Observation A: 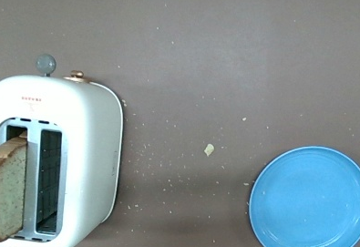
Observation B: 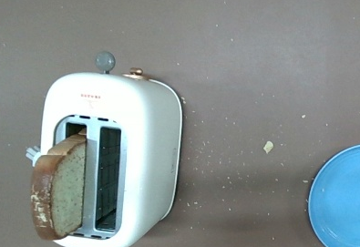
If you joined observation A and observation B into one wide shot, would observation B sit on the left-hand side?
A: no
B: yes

B

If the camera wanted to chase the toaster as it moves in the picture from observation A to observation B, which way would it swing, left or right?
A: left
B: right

B

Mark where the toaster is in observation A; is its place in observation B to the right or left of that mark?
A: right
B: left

A

